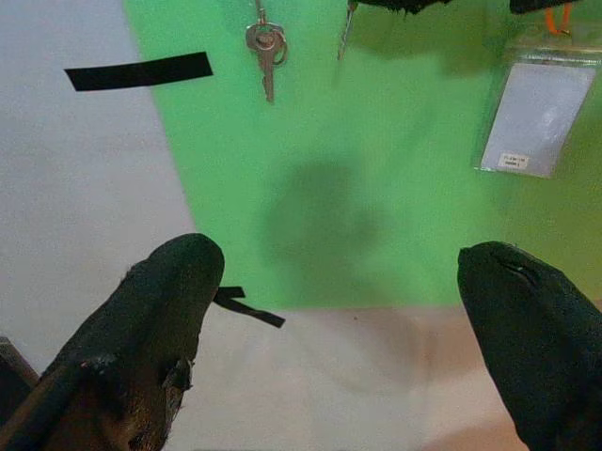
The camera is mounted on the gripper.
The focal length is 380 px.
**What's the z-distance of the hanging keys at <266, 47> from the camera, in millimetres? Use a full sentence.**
The z-distance from the camera to the hanging keys at <266, 47> is 253 millimeters.

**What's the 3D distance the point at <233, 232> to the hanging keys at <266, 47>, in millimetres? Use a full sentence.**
The distance from the point at <233, 232> to the hanging keys at <266, 47> is 163 millimeters.

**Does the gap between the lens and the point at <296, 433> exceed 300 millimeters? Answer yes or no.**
yes

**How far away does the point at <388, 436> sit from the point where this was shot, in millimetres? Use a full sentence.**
In this image, the depth of the point at <388, 436> is roughly 534 millimeters.

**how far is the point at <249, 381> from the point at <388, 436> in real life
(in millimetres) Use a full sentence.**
The vector from the point at <388, 436> to the point at <249, 381> has a length of 218 millimeters.

